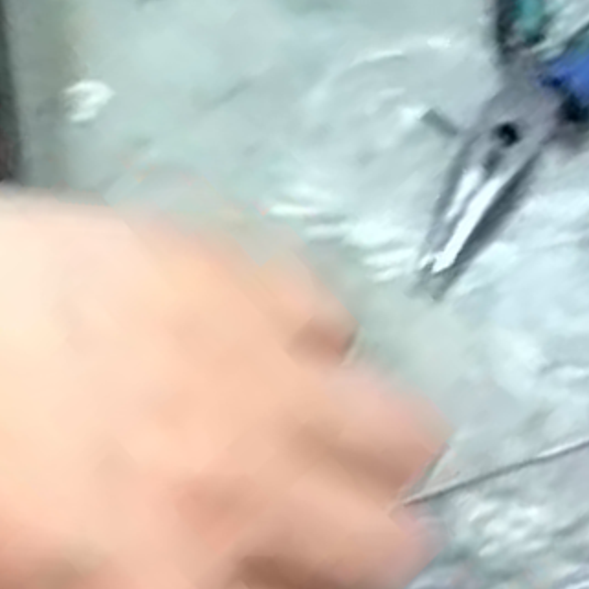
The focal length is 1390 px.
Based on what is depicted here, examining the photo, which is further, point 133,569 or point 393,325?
point 393,325

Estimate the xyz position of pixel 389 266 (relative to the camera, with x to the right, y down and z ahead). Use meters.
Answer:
(0.024, -0.007, 0.343)

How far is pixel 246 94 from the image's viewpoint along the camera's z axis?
0.37 m

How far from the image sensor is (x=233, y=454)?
0.22m

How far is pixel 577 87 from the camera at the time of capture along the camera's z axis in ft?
1.16

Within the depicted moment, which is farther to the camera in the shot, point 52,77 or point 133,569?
point 52,77

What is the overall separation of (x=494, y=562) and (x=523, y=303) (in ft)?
0.22

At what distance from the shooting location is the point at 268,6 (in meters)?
0.39

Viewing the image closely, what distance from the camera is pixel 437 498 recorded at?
31.4 centimetres

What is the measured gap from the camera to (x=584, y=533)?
312mm

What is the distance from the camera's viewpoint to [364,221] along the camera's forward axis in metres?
0.35

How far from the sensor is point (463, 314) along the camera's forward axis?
1.110 feet

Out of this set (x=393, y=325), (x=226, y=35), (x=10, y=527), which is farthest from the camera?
(x=226, y=35)

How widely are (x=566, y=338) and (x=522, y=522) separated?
4.9 cm

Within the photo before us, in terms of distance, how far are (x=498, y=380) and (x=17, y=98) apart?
0.14 metres

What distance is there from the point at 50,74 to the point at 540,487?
0.17m

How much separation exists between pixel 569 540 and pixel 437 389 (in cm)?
4.5

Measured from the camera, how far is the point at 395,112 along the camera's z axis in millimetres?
368

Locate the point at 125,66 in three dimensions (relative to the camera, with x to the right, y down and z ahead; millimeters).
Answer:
(-45, -61, 369)

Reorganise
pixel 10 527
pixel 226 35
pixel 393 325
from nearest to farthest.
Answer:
1. pixel 10 527
2. pixel 393 325
3. pixel 226 35

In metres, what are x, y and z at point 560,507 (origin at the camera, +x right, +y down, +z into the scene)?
(0.060, 0.047, 0.315)

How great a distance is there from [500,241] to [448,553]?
83mm
